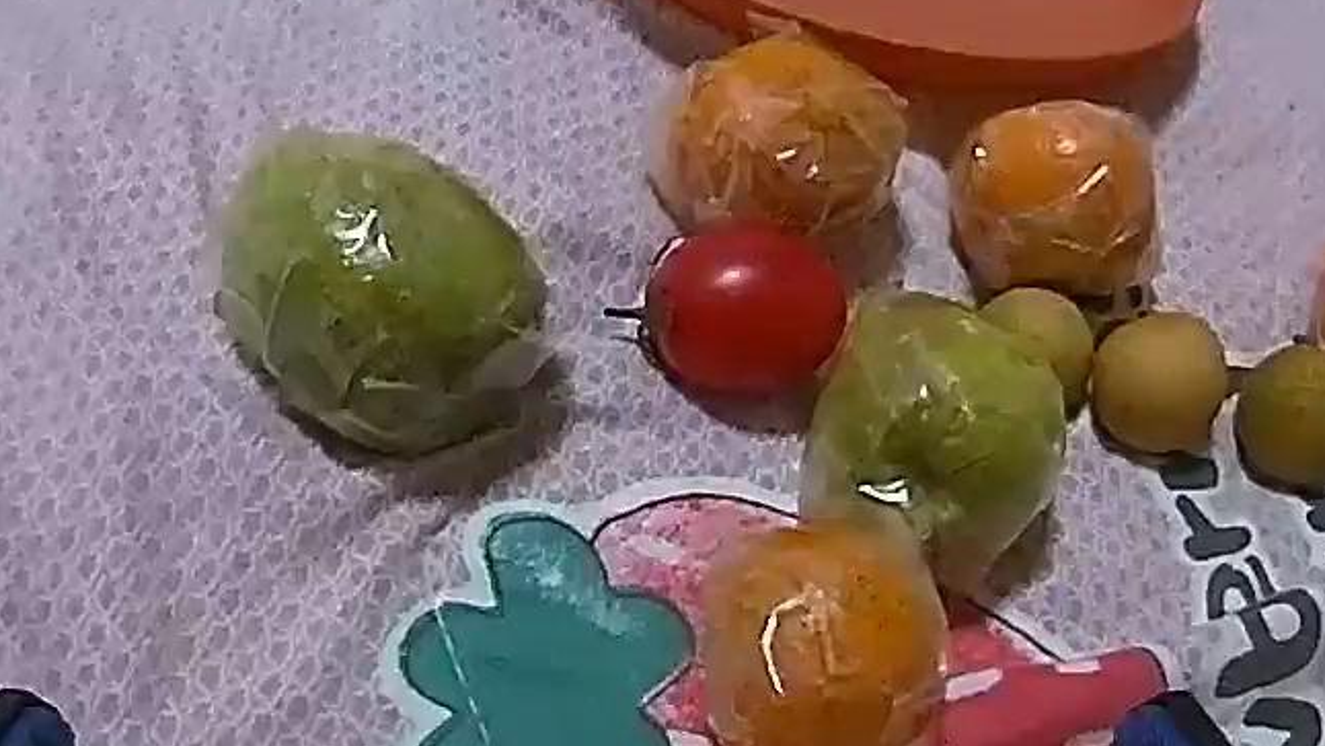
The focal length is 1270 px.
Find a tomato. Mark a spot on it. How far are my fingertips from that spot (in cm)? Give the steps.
Where the fingertips would meet: at (580, 696), depth ≈ 13.1 cm
Tomato: at (746, 305), depth ≈ 20.4 cm
Forward = object depth − fingertip depth = 20.4 − 13.1 = 7.3 cm
Right of the fingertips ≈ 2.7 cm
Down from the fingertips ≈ -4.5 cm
Total distance = √(forward² + right² + down²) = √(7.3² + 2.7² + (-4.5)²) = 9.0 cm
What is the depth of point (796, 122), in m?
0.212
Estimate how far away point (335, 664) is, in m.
0.174
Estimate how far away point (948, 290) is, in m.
0.233
